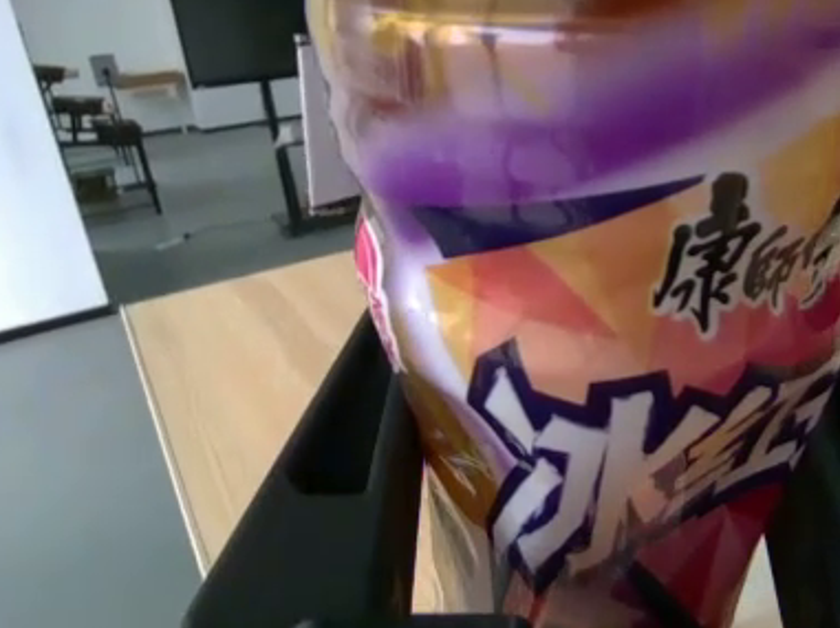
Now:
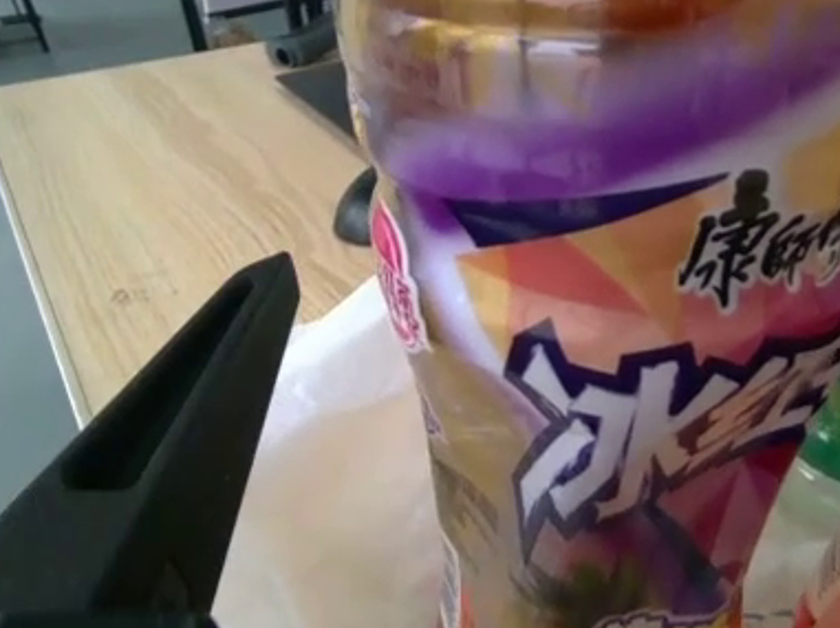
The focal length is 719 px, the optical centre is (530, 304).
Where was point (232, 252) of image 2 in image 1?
hidden
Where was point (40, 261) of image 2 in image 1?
[190, 493]
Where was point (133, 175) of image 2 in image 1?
[262, 397]
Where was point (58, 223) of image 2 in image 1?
[202, 451]
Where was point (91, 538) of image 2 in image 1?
on the gripper
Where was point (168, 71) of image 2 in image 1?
[285, 279]
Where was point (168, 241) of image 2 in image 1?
hidden
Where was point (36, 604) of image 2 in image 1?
on the gripper
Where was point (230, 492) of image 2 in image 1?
on the gripper
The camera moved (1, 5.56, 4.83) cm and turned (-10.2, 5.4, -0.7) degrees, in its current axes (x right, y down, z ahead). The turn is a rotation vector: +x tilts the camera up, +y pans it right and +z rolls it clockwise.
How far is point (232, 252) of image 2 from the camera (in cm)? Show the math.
Match in image 1: hidden, so can't triangulate
Depth: about 35.9 cm
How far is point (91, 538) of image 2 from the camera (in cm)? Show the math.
Match in image 1: it moves with the camera, so can't triangulate
Depth: about 6.8 cm
